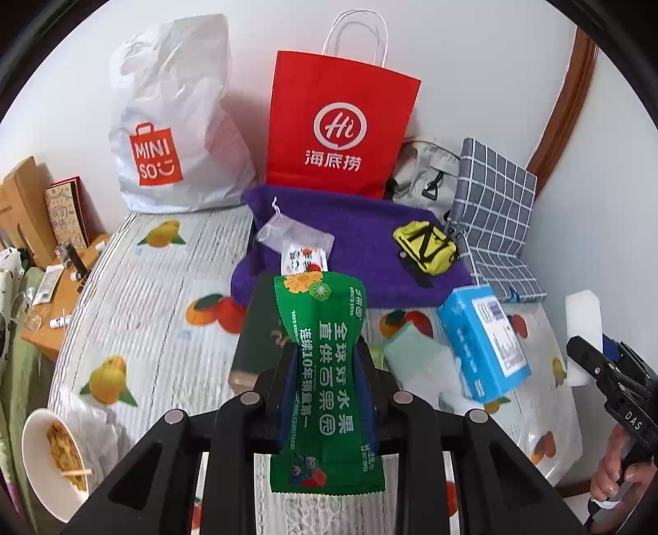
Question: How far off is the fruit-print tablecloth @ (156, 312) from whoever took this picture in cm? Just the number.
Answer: 26.6

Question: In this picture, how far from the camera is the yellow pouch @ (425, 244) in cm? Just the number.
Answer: 40.0

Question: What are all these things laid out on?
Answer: They are on a table covered with a whitish cloth printed with fruit.

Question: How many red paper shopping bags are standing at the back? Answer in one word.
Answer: One

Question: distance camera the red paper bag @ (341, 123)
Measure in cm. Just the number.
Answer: 34.2

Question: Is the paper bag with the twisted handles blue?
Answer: No, the paper bag is red.

